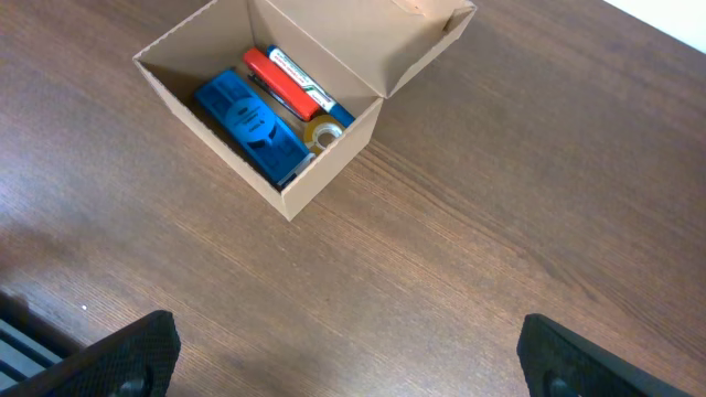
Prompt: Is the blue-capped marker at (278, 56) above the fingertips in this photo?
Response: yes

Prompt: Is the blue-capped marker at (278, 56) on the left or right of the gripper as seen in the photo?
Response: left

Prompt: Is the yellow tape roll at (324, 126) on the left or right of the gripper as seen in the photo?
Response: left

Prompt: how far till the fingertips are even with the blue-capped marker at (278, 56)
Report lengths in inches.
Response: 14.1

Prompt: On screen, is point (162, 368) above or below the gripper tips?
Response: below

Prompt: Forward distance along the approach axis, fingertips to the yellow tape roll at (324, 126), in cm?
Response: 33.9

